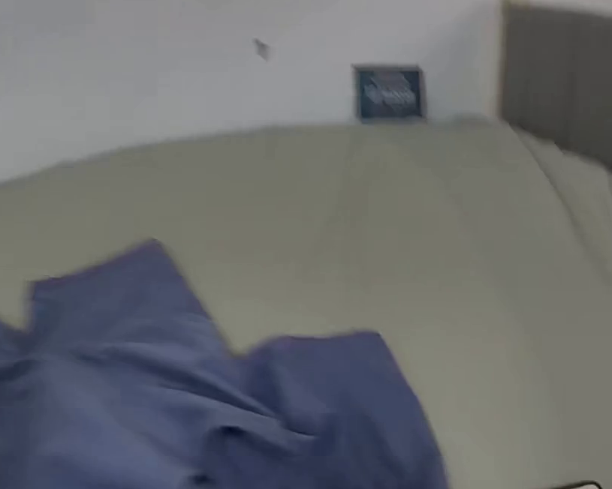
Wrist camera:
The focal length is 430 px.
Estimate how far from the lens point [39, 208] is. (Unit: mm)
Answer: 695 mm
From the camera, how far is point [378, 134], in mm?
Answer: 876 mm
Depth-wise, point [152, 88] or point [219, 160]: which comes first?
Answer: point [219, 160]
